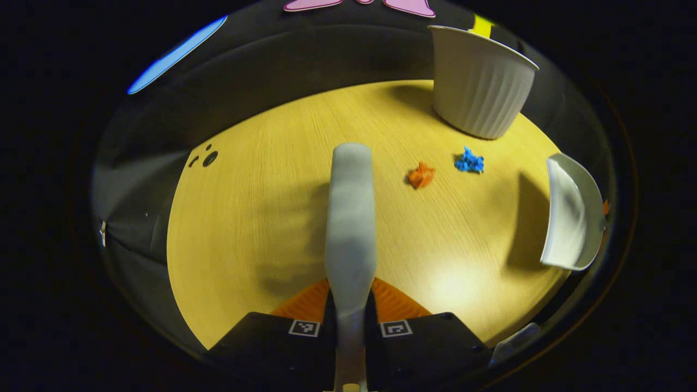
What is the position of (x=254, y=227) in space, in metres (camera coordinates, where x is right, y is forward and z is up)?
(-0.130, 0.217, -0.047)

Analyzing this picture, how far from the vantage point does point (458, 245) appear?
0.172m

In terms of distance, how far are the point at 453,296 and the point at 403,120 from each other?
1.064 feet

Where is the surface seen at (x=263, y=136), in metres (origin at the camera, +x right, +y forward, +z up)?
(-0.175, 0.314, 0.145)

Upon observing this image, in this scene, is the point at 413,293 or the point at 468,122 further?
the point at 468,122

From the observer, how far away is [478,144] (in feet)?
0.786

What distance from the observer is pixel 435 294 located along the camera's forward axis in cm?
15.0

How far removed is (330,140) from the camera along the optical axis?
0.276 m

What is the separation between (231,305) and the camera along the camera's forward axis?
0.162 metres

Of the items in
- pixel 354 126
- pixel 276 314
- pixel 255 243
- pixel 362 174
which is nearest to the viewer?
pixel 276 314

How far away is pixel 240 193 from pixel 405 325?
0.950ft

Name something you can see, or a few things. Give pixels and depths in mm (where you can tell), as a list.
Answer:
- broom [352,218]
- white bin [482,87]
- orange scrap [420,175]: 211 mm

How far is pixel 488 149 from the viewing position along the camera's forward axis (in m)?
0.233

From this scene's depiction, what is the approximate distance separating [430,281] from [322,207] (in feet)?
0.555

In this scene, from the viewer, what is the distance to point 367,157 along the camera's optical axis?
0.142m

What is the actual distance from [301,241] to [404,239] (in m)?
0.123

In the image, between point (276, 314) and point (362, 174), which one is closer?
point (276, 314)

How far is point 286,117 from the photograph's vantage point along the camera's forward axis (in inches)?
13.24
